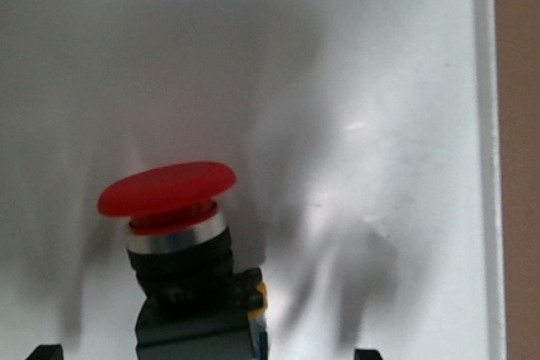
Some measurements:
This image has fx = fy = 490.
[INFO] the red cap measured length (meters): 0.039
